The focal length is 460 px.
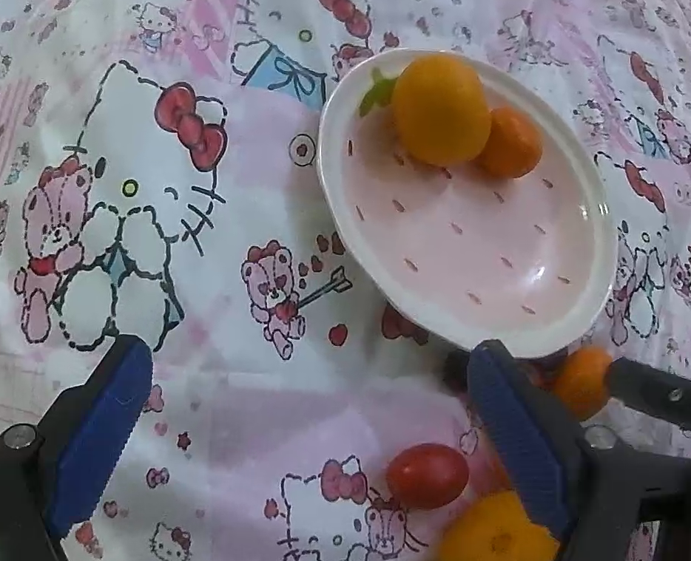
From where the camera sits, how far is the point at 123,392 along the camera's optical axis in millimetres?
93

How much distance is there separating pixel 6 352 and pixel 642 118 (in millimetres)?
490

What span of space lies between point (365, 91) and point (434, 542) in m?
0.245

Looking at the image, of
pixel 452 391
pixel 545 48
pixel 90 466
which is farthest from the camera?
pixel 545 48

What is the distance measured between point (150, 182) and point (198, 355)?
7.8cm

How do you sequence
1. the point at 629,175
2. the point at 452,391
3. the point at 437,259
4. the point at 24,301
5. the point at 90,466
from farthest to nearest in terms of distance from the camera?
the point at 629,175
the point at 437,259
the point at 452,391
the point at 24,301
the point at 90,466

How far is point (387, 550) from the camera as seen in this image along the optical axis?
0.184 metres

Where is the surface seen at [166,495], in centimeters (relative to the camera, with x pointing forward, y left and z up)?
(15.8, 6.9, -8.8)

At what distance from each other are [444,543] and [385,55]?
0.266 meters

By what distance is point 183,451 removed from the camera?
168 mm

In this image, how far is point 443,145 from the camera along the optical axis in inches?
9.01

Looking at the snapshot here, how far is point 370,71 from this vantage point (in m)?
0.245

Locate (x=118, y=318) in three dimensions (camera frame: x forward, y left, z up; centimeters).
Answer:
(16.9, 9.1, -1.8)

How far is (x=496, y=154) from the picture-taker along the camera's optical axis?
0.844 feet

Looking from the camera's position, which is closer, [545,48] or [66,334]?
[66,334]

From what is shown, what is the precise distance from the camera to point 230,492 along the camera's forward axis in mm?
169

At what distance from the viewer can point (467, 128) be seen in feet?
0.742

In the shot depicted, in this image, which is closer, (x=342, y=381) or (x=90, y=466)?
(x=90, y=466)

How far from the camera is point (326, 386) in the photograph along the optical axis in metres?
0.203

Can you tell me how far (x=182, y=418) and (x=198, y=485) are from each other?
29 mm

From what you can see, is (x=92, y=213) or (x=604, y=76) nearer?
(x=92, y=213)

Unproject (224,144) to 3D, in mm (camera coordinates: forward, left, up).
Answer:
(210, 59, 66)

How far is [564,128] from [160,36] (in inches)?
10.56
